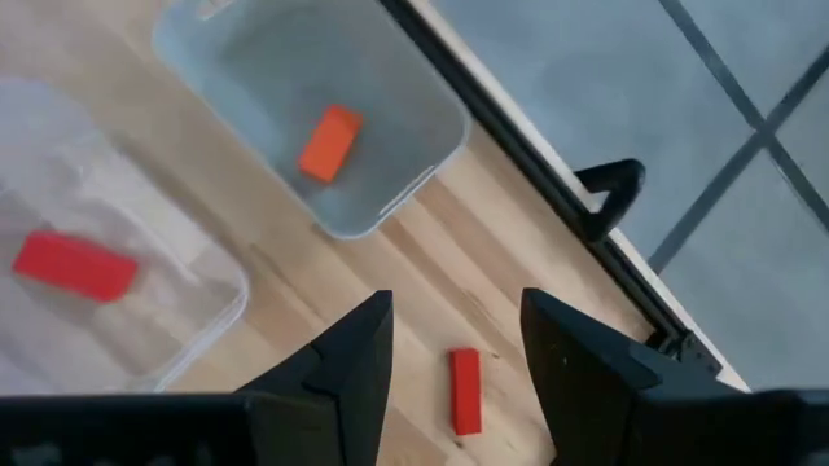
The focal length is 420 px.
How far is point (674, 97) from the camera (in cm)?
154.4
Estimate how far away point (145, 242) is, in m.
0.330
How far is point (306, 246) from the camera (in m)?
0.363
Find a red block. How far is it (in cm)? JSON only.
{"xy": [61, 259], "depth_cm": 28.8}
